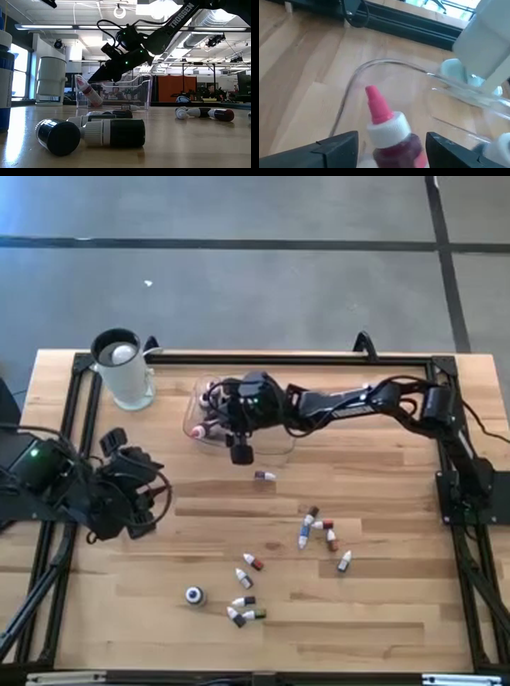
Work out how far the gripper fingertips are from the red-capped food coloring bottle at (391, 138). Use a full sentence.

From the fingertips, the distance to the red-capped food coloring bottle at (391, 138) comes to 0.8 centimeters.

